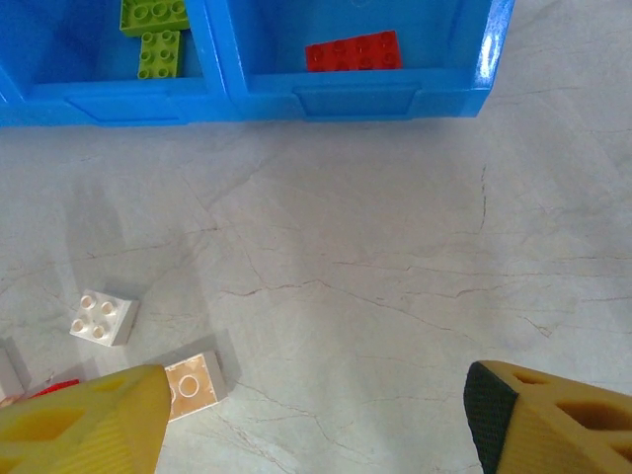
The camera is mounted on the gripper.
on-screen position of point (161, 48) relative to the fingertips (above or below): Above
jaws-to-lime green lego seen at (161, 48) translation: Left 12 cm; up 7 cm; forward 27 cm
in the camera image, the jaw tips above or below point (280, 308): Below
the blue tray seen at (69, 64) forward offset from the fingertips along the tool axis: 25 cm
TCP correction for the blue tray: Left 19 cm; up 6 cm
